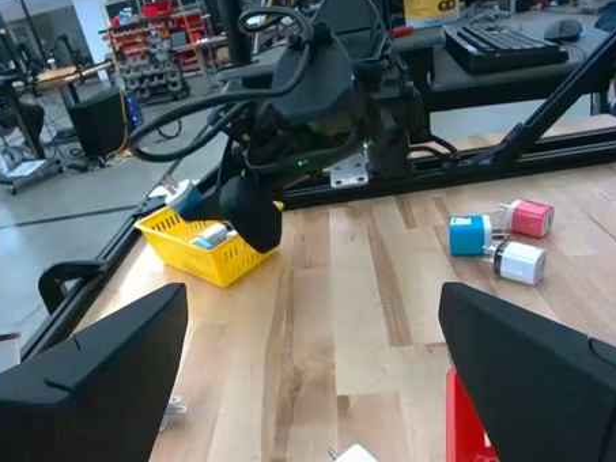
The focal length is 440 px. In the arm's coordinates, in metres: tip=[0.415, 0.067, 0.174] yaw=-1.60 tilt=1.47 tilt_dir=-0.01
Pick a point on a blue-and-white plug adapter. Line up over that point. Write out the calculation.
Blue-and-white plug adapter: at (472, 230)
Spot straight below the gripper: below the image
Gap right in the image ≈ 0.145 m
Gap up in the image ≈ 0.278 m
Image right, in the arm's axes = (cos(yaw), sin(yaw)) = (cos(-1.60), sin(-1.60)) = (-0.029, -1.000)
Image up, in the arm's axes = (-sin(yaw), cos(yaw)) = (1.000, -0.029)
Move = gap right * image right + gap up * image up = 0.145 * (-0.029, -1.000) + 0.278 * (1.000, -0.029) = (0.274, -0.153) m
Target = tip + move = (0.415, 0.067) + (0.274, -0.153) = (0.689, -0.086) m
Distance to move = sqrt(0.274^2 + (-0.153)^2) = 0.314 m
Lined up to begin with (within 0.02 m)? 0.314 >= 0.02, so no
